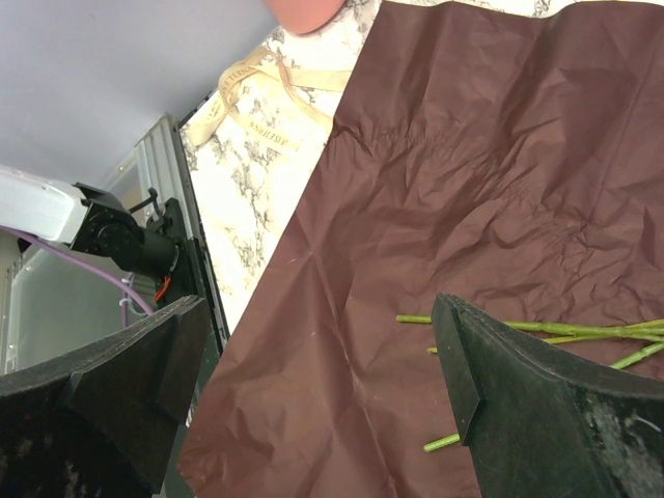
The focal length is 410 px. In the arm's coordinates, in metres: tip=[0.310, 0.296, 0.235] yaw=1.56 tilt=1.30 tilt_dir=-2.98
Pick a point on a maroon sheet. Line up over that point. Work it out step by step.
Maroon sheet: pixel (490, 171)
Where the gripper would land: (472, 361)
Offset right in the picture ≈ 0.038 m
Offset up in the picture ≈ 0.156 m
Picture right, in the arm's axes = (cos(yaw), sin(yaw)) = (cos(1.56), sin(1.56)) = (0.011, 1.000)
Picture up, in the arm's axes = (-sin(yaw), cos(yaw)) = (-1.000, 0.011)
Move = offset right × picture right + offset up × picture up = 0.038 × (0.011, 1.000) + 0.156 × (-1.000, 0.011) = (-0.156, 0.040) m
New position = tip + move = (0.310, 0.296) + (-0.156, 0.040) = (0.154, 0.336) m
Distance to move = √((-0.156)² + 0.040²) = 0.161 m
Lined up before the move (within 0.02 m)? 0.161 ≥ 0.02, so no
